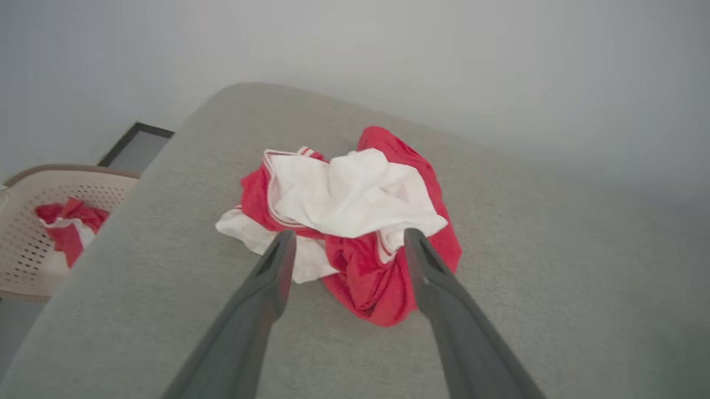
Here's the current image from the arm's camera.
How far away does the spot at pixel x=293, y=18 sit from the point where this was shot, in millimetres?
Roughly 460 mm
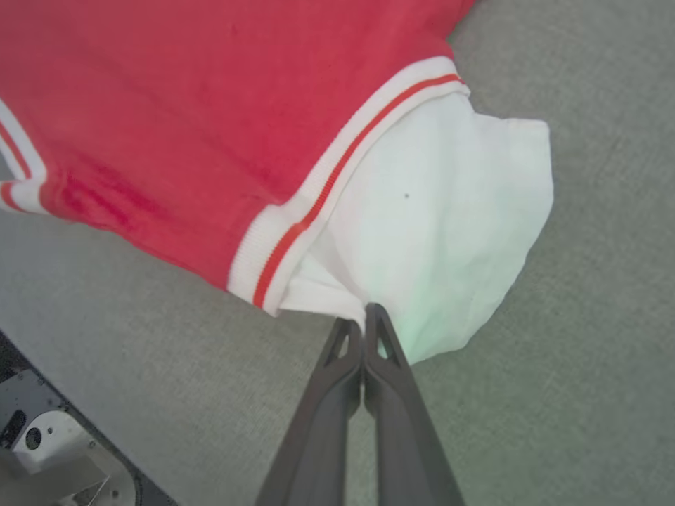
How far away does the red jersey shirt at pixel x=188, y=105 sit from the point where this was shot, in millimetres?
Roughly 193 mm
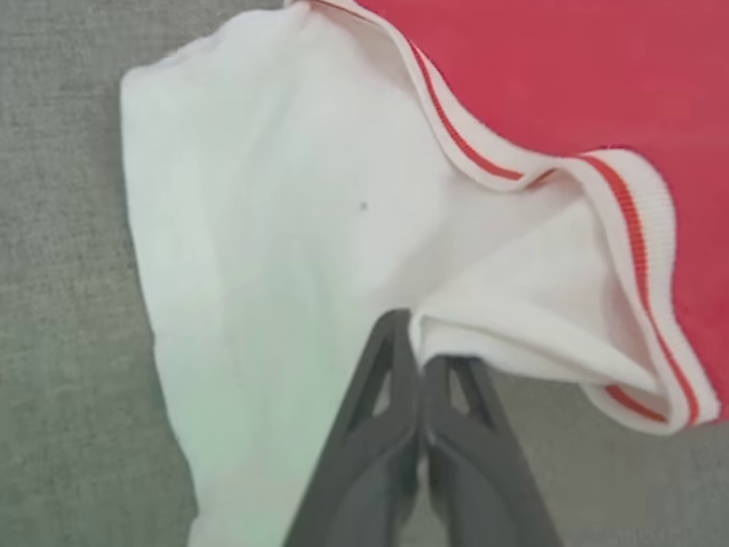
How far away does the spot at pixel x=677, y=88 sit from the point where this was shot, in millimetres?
Roughly 232 mm
